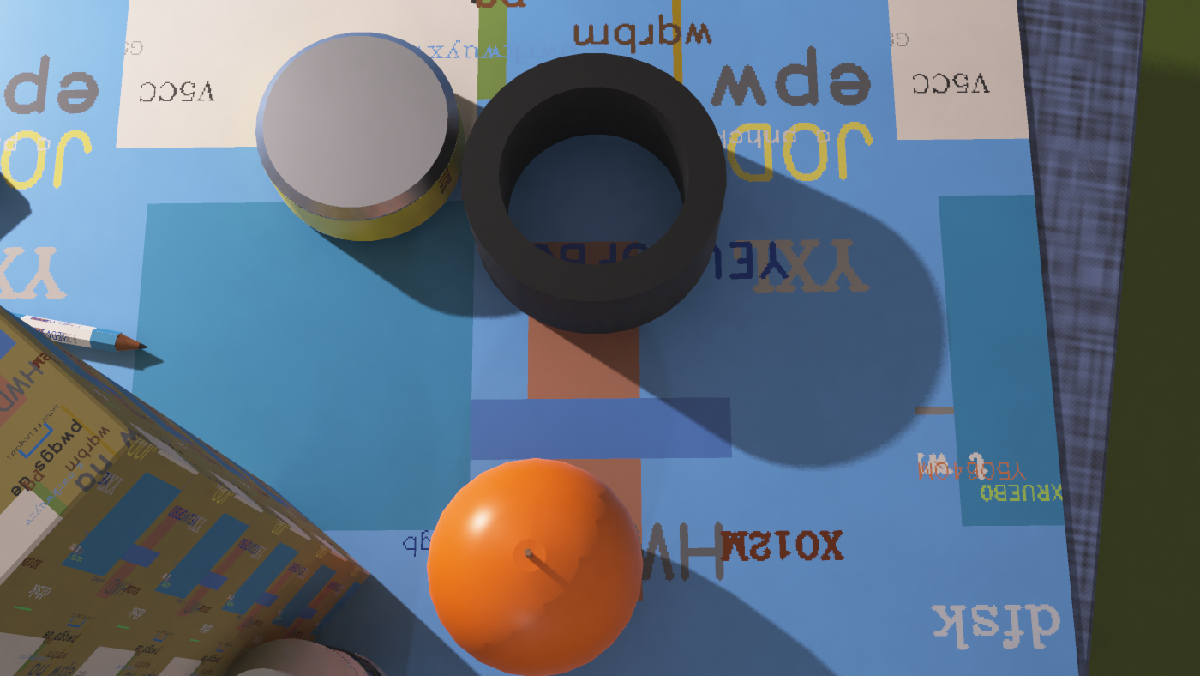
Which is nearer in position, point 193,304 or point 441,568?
point 441,568

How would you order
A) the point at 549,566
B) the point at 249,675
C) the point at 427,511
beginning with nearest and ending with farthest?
the point at 249,675 < the point at 549,566 < the point at 427,511

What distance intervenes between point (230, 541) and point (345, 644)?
0.184 m

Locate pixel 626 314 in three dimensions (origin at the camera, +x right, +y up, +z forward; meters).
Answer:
(0.011, 0.010, 0.571)

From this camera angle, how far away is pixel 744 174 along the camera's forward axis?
24.09 inches

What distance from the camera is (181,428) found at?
44.6 centimetres

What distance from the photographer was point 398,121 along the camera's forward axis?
583 mm

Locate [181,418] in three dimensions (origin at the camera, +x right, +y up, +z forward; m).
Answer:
(-0.175, -0.033, 0.587)

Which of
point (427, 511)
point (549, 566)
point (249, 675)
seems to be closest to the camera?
point (249, 675)

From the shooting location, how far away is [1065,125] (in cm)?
61.8

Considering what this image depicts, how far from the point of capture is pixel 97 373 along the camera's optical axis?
1.216 ft

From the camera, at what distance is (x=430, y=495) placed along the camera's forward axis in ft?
1.893

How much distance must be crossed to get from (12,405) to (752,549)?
339 mm

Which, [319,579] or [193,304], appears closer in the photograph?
[319,579]

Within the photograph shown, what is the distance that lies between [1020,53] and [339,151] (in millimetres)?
302

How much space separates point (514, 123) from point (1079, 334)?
253mm

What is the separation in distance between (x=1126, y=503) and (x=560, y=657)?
96.2cm

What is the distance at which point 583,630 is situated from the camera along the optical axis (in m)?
0.501

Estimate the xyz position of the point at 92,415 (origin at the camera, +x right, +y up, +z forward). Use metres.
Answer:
(-0.106, -0.016, 0.294)

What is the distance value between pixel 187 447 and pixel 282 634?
0.149 meters

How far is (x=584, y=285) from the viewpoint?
1.802 feet

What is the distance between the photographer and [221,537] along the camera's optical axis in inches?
15.03
